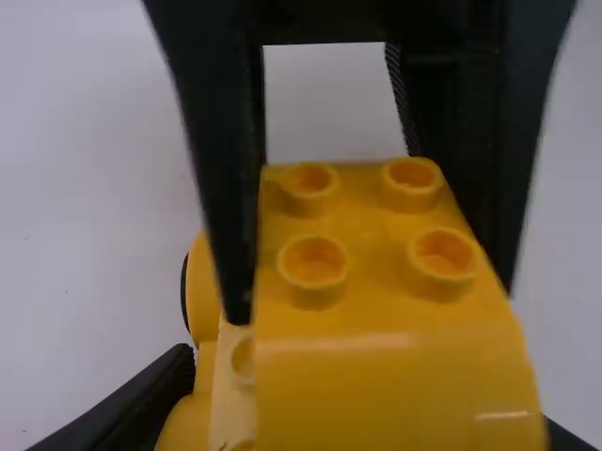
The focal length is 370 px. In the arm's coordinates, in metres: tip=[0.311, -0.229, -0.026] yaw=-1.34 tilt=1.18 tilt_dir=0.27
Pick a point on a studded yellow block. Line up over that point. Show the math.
Studded yellow block: pixel (376, 246)
Where the gripper would land: (311, 362)
Gap right in the image ~ 0.015 m
Gap up in the image ~ -0.002 m
Image right, in the arm's axes = (cos(yaw), sin(yaw)) = (cos(-1.34), sin(-1.34)) = (0.229, -0.973)
Image up, in the arm's axes = (-sin(yaw), cos(yaw)) = (0.973, 0.229)
Move = gap right * image right + gap up * image up = 0.015 * (0.229, -0.973) + (-0.002) * (0.973, 0.229) = (0.001, -0.015) m
Goal = tip + move = (0.311, -0.229) + (0.001, -0.015) = (0.312, -0.244) m
Distance to move = sqrt(0.001**2 + (-0.015)**2) = 0.015 m
Lined up already (within 0.02 m)? 0.015 < 0.02, so yes
